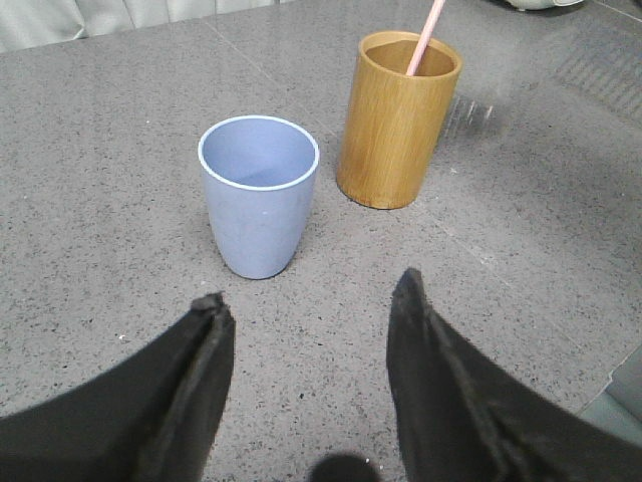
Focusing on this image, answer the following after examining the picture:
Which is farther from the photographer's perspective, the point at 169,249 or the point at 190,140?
the point at 190,140

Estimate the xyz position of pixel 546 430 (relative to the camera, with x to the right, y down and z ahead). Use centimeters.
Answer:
(3.0, 2.8, 6.7)

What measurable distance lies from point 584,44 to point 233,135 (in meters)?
0.65

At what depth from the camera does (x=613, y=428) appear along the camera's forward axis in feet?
1.05

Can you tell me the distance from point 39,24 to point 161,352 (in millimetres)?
633

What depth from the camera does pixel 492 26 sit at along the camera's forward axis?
772mm

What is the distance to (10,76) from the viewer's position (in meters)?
0.54

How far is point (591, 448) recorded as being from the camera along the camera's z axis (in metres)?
0.06

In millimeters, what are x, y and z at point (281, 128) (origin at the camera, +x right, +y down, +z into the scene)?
(-28, -64, 346)

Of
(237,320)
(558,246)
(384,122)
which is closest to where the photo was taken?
(237,320)

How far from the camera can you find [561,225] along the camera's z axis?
45.6 cm

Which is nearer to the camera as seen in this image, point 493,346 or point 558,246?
point 493,346

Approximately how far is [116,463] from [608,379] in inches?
14.73

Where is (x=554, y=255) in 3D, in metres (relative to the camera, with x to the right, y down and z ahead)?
(0.200, 0.032, 0.427)

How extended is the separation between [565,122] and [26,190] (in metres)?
0.57

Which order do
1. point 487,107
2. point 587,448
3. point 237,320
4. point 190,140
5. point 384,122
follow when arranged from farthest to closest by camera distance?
point 487,107 > point 190,140 > point 384,122 > point 237,320 > point 587,448

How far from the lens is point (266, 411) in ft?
1.00

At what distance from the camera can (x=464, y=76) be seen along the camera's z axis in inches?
25.37

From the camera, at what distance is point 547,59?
706mm

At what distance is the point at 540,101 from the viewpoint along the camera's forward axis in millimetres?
616

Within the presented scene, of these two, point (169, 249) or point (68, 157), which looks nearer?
point (169, 249)

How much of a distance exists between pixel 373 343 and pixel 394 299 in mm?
237

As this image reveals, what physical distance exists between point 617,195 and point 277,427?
1.335 feet
